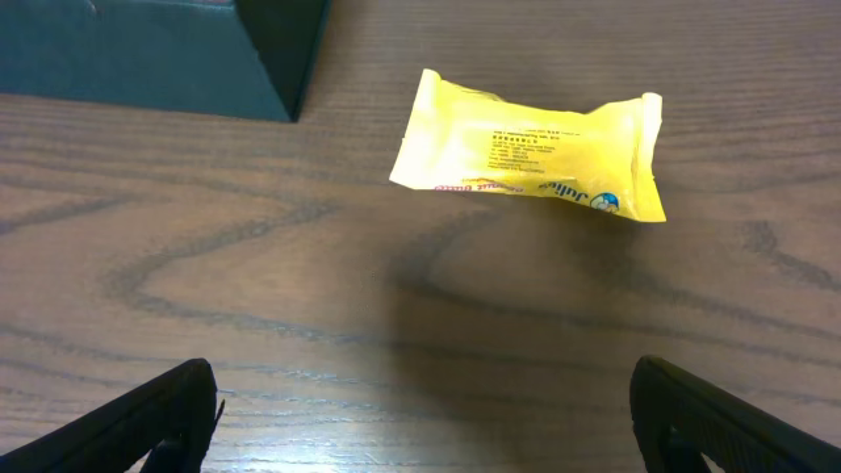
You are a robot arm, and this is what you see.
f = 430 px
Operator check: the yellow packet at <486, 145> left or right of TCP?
Right
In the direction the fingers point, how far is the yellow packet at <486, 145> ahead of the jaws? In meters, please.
0.131 metres
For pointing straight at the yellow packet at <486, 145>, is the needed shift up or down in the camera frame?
Up
